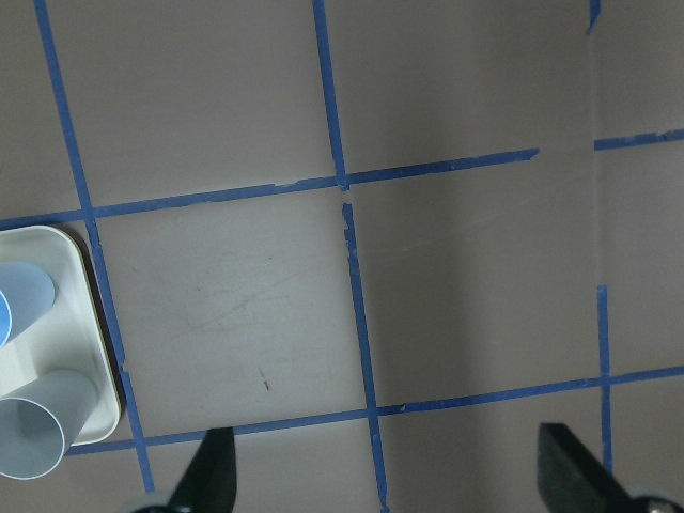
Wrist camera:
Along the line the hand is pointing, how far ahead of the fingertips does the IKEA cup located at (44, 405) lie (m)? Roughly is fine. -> 0.25 m
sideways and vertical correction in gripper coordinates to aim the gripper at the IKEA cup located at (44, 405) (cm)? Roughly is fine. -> left: 27 cm / down: 9 cm
